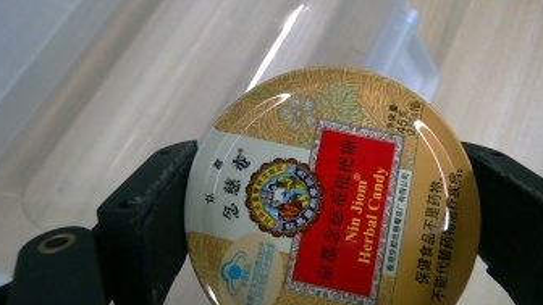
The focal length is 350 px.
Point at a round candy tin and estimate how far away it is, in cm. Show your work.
Pixel: (333, 210)
Edges: (186, 200), (477, 200)
Size in the image = 477 − 186 = 291 px
Real size ≈ 6.5 cm
Distance from the camera = focal length × real size / size in the image = 350 × 6.5 / 291 = 7.8 cm
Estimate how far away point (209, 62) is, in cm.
26.4
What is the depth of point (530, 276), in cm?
6.9
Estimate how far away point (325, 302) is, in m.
0.075
